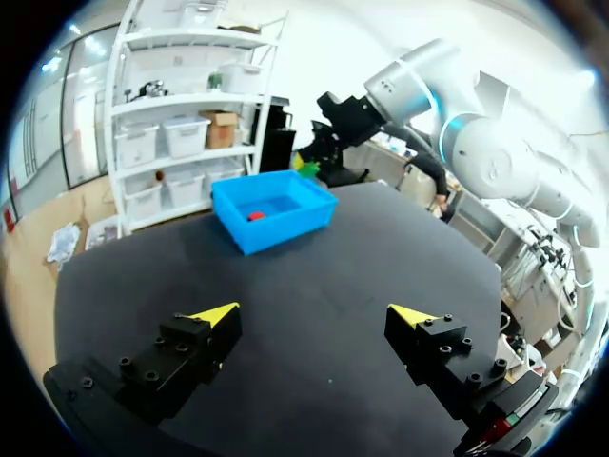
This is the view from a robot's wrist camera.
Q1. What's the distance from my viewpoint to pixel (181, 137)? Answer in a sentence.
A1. The camera is separated from pixel (181, 137) by 36.7 inches.

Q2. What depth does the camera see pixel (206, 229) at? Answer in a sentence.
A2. The z-distance from the camera to pixel (206, 229) is 14.3 inches.

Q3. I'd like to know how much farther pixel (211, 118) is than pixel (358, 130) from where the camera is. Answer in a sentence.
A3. Measured from the camera, pixel (211, 118) sits behind pixel (358, 130) by 31.5 inches.

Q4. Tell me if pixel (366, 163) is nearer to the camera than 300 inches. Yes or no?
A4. Yes.

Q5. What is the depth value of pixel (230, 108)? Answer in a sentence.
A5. The camera sees pixel (230, 108) at a depth of 56.6 inches.

